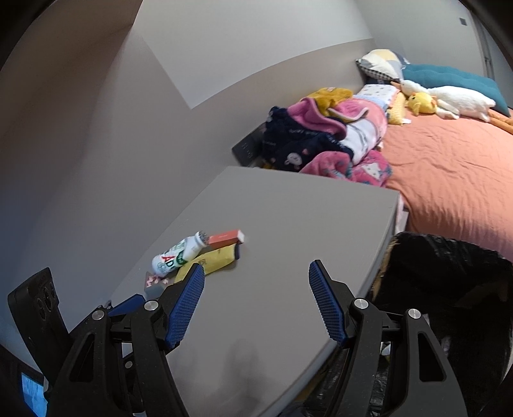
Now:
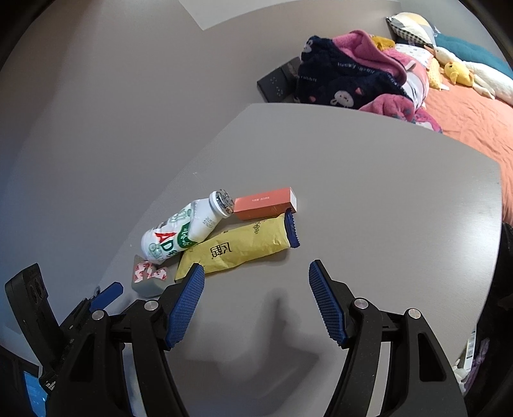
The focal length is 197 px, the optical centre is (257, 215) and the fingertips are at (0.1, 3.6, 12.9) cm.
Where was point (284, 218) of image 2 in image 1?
[234, 246]
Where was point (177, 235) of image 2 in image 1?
[175, 257]
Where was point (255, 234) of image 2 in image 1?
[218, 254]
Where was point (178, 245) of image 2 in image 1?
[176, 263]
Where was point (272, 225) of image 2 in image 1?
[226, 249]
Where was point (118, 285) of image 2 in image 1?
[139, 297]
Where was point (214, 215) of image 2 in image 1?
[198, 245]
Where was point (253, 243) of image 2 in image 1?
[216, 258]
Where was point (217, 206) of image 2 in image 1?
[199, 240]
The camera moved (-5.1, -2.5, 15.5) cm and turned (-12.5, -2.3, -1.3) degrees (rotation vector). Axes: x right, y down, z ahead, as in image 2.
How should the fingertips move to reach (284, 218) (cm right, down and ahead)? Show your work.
Same point in image 1: (234, 246)
Lens distortion: small
Without the rotation = (234, 246) rotated by (12.5, 2.3, 1.3) degrees = (242, 202)
Shift in x = 242 − 284 = -42 px
Pixels from centre = 242 − 257 = -15 px
Depth = (focal length × move right − pixels from centre × move ahead) / shift = (197 × (-5.1) − (-15) × 15.5) / (-42) = (-1004.7 − (-232.5)) / (-42) = -772.2 / (-42) = 18.4 cm
Right of the camera = (x − centre x) × depth / focal length = (284 − 257) × 18.4 / 197 = 2.5 cm
Down from the camera = (y − centre y) × depth / focal length = (218 − 215) × 18.4 / 197 = 0.3 cm
Offset = (right, down, depth) − fingertips = (2.5, 0.3, 18.4) − (0.1, 3.6, 12.9) = (2.4, -3.3, 5.5) cm
If I closed now, would that point be between the fingertips? no
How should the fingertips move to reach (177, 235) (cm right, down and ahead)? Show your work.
Same point in image 1: (175, 257)
Lens distortion: too large to triangulate
Depth by eye ≈ 21.6 cm
Right of the camera ≈ -9.3 cm
Down from the camera ≈ 2.3 cm
Offset = (right, down, depth) − fingertips = (-9.3, 2.3, 21.6) − (0.1, 3.6, 12.9) = (-9.4, -1.3, 8.7) cm
If I closed now, would that point be between the fingertips? no
